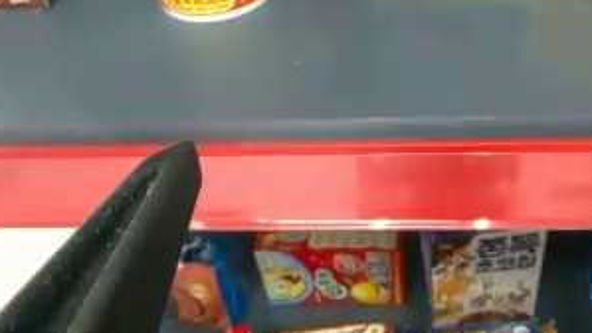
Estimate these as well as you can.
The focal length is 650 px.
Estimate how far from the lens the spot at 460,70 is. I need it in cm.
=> 29.7 cm
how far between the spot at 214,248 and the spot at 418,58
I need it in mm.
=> 356 mm
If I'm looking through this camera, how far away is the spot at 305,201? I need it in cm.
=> 28.5 cm
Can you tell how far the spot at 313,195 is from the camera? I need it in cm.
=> 28.3 cm
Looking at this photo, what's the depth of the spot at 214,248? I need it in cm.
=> 61.4 cm
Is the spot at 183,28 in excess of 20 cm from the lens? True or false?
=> true
